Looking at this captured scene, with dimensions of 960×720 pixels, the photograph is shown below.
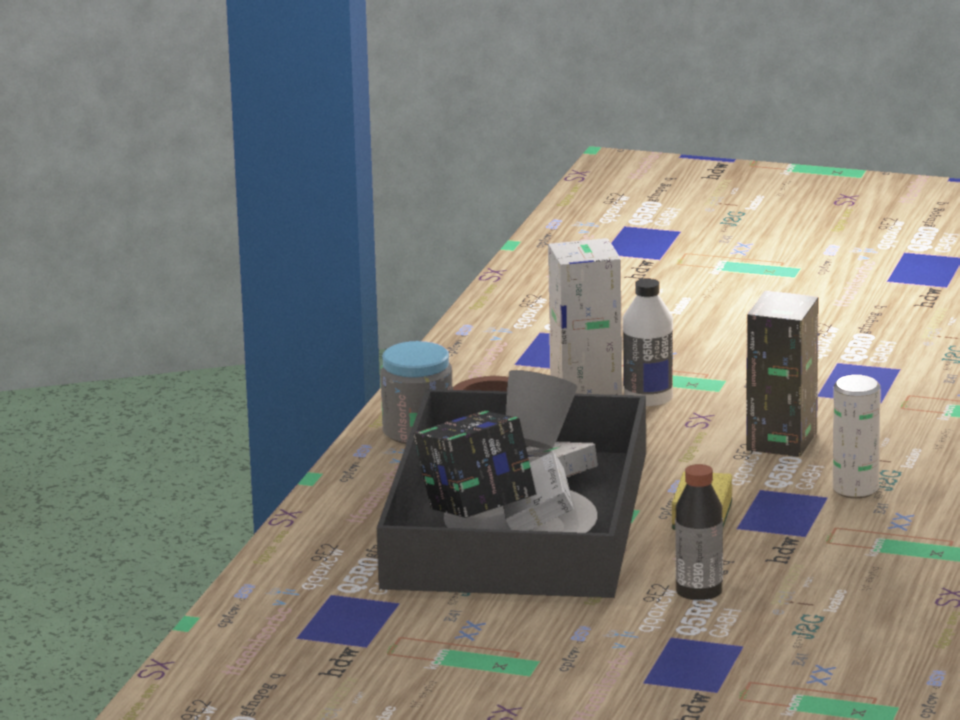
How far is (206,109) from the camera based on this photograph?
6.960 meters

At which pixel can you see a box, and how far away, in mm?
(475, 464), 4305 mm

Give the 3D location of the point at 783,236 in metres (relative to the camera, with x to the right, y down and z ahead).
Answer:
(0.407, -0.165, 5.228)

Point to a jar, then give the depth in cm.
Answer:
(410,383), 459.4 cm

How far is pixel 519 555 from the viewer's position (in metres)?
4.240

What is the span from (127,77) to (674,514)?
2.735 meters

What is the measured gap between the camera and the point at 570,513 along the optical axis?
4417mm

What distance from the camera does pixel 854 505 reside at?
444.7 cm

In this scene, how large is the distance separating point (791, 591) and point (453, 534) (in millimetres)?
373

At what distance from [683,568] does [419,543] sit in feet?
0.946

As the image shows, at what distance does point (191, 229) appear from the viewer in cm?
704.0

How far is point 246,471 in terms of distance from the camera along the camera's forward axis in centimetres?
672.9

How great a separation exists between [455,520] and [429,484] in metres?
0.056

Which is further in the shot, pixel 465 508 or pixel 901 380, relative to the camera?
pixel 901 380

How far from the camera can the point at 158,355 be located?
711.9 cm

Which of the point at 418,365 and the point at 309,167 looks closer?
the point at 418,365

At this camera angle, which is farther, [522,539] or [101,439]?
[101,439]

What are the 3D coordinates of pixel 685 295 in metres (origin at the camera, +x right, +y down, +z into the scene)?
(0.266, -0.083, 5.043)

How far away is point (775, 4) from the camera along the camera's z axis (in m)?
7.131
